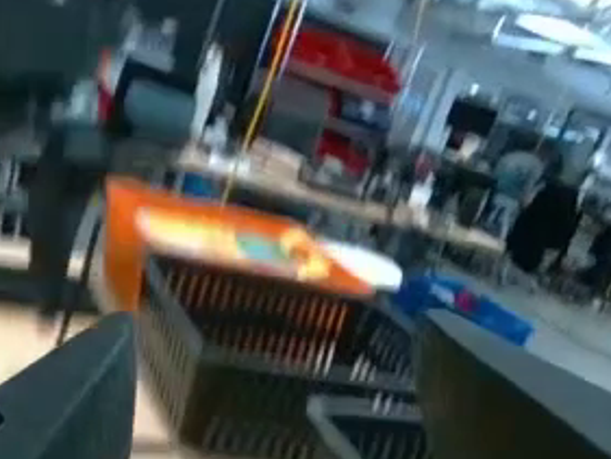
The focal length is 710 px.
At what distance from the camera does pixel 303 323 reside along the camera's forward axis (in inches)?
16.30

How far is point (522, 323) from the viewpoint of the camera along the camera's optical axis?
128.20 inches

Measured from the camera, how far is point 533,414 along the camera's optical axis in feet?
0.256

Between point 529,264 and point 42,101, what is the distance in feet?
16.176

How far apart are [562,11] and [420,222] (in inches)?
101.74

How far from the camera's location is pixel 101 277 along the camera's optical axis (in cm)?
44.6

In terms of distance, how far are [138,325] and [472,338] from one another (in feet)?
0.970

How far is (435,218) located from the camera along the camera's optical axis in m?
3.254

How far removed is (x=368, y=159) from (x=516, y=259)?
165.0 cm

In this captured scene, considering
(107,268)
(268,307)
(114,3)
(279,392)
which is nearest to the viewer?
(114,3)

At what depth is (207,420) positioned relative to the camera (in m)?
0.283

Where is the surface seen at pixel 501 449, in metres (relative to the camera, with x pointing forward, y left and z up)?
(0.085, -0.022, -0.025)

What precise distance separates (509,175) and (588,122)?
0.724 m

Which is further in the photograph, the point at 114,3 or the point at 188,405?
the point at 188,405

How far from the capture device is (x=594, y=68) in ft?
16.313

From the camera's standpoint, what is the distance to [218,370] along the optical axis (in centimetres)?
27.4

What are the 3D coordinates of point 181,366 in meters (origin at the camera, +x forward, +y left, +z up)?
(0.301, 0.054, -0.059)

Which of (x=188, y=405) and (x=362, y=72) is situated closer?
(x=188, y=405)

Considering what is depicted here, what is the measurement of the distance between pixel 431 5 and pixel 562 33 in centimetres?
86.6

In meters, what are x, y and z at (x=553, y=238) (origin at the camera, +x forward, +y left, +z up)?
(4.867, -1.587, -0.055)

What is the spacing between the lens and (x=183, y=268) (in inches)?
14.61

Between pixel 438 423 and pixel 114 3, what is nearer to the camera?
pixel 438 423

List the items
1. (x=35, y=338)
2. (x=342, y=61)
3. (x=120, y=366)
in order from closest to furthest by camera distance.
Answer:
(x=120, y=366)
(x=35, y=338)
(x=342, y=61)
